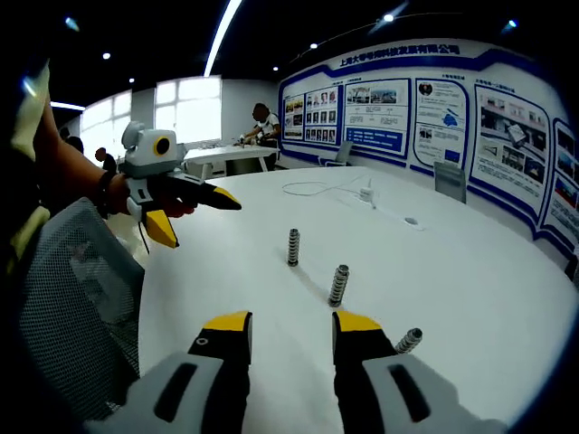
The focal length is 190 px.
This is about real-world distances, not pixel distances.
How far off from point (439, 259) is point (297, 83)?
4.429 meters

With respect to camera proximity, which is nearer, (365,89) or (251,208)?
(251,208)

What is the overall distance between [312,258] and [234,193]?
39.9cm

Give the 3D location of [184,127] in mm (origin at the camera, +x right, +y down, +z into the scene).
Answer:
(-2507, -2209, 3469)

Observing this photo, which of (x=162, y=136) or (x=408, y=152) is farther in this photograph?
(x=408, y=152)

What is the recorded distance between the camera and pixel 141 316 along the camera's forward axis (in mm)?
163

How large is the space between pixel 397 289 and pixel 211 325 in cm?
24.7

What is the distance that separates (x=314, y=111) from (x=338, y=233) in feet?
11.655

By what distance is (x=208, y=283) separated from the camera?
0.239 m

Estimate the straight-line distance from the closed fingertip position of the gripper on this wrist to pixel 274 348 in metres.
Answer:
0.076

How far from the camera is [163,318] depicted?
0.171 meters

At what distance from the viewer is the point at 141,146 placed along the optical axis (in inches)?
6.58

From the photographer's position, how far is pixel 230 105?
3756 mm

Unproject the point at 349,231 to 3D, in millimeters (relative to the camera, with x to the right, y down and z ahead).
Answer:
(118, 17, 385)

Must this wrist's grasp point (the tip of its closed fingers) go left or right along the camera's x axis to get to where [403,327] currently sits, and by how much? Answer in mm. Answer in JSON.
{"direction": "right", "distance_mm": 128}

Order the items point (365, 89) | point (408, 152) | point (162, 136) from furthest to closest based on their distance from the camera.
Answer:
point (365, 89) → point (408, 152) → point (162, 136)

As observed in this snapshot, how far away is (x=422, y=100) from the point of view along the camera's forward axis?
57.65 inches

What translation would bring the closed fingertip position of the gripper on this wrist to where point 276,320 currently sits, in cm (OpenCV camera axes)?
(-2.3, 4.7, 6.9)

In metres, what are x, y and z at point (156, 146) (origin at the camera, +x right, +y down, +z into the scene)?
(-0.177, -0.100, 0.187)

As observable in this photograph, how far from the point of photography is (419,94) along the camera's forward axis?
1456 mm

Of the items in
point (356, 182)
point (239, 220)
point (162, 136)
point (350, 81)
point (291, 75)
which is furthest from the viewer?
point (291, 75)

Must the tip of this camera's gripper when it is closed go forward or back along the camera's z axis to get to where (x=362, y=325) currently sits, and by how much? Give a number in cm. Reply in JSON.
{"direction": "back", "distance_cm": 4.1}

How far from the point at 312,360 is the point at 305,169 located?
92.9cm

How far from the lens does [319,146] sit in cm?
332.2

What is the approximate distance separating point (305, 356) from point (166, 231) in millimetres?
181

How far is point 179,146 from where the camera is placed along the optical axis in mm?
2740

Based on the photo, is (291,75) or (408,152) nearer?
(408,152)
